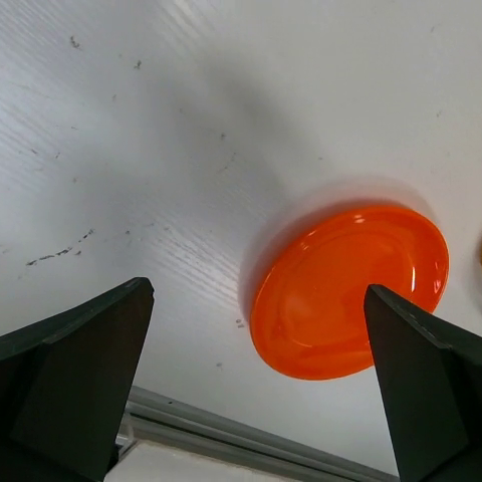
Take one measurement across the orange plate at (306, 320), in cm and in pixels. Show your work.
Actual span ≈ 14.6 cm
Opposite edges: (266, 362), (425, 219)
Apparent span = sqrt((425 - 266)^2 + (362 - 219)^2) = 214 px
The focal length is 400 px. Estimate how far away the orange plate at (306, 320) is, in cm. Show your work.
Distance = focal length * actual span / apparent span = 400 * 14.6 / 214 = 27.3 cm
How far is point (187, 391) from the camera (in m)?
0.296
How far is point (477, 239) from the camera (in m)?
0.303
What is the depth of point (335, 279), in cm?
27.3
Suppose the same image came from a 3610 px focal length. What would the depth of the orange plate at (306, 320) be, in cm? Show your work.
Distance = focal length * actual span / apparent span = 3610 * 14.6 / 214 = 246.3 cm
